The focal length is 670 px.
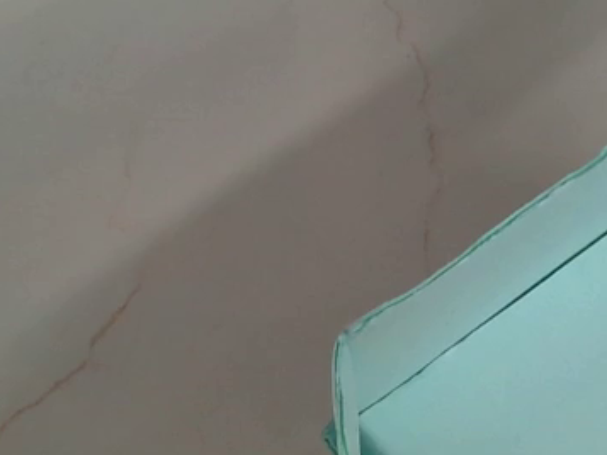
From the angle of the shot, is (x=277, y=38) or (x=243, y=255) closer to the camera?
(x=243, y=255)

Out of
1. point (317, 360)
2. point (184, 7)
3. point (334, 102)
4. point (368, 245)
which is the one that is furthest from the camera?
point (184, 7)

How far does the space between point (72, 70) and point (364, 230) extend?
14.0cm

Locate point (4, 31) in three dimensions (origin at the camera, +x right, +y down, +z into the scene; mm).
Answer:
(-126, -83, 299)

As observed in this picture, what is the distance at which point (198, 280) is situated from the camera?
0.770ft

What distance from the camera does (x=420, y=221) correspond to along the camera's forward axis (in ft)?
0.794

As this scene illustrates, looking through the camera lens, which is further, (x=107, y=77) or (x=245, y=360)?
(x=107, y=77)

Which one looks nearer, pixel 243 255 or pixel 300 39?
pixel 243 255

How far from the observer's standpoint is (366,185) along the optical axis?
0.822ft

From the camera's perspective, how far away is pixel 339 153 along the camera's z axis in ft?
0.848

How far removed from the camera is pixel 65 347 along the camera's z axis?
22.5cm

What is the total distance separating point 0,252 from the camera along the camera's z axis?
245 mm

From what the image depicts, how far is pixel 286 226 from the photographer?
244 millimetres

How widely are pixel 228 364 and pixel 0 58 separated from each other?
169mm

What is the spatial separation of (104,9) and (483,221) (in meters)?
0.187

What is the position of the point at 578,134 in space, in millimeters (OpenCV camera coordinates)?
(108, -36, 257)

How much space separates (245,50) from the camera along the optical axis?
28.7 centimetres

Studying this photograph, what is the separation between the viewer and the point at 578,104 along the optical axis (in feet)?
0.869

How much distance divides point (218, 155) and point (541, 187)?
123 millimetres

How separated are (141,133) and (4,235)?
0.063m

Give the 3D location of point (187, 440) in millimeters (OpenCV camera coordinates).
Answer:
(-36, 67, 207)

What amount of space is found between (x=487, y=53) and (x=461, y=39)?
13 millimetres

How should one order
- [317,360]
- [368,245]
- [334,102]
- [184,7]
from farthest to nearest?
1. [184,7]
2. [334,102]
3. [368,245]
4. [317,360]
